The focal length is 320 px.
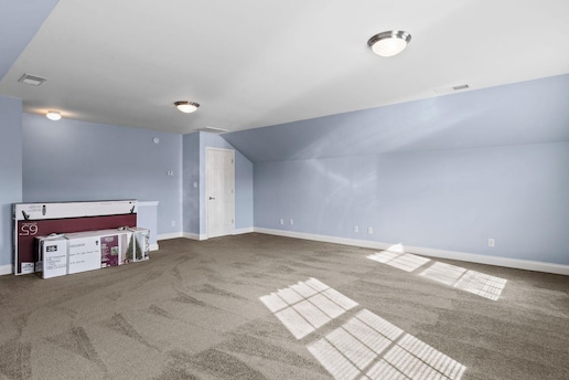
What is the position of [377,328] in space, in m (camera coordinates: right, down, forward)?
(0.83, 1.24, 2.81)

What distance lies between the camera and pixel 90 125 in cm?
634

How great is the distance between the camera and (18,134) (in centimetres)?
479

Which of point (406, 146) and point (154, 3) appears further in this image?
point (406, 146)

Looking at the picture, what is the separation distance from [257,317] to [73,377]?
57.2 inches

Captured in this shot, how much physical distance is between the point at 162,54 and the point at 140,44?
0.24 m

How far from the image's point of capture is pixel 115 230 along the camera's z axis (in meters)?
5.35

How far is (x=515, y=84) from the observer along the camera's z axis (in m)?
3.84

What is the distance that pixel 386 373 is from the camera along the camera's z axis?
83.7 inches

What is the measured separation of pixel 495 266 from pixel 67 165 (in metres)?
7.60

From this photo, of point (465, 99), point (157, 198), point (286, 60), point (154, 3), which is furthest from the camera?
point (157, 198)

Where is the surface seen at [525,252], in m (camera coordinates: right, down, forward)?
(3.67, 0.95, 4.70)

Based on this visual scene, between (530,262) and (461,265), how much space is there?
96 centimetres

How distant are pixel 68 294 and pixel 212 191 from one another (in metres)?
4.10

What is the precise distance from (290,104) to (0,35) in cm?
326

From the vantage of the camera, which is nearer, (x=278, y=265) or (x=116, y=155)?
(x=278, y=265)

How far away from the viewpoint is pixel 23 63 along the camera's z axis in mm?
3396

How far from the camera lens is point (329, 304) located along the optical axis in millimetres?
3400

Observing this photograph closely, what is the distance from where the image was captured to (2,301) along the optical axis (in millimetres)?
3570

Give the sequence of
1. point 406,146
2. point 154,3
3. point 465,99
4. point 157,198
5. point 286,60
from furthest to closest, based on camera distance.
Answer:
point 157,198
point 406,146
point 465,99
point 286,60
point 154,3

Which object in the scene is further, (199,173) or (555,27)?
(199,173)

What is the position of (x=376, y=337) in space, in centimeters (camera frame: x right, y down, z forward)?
(78, 124, 264)

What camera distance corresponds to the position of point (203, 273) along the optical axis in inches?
180
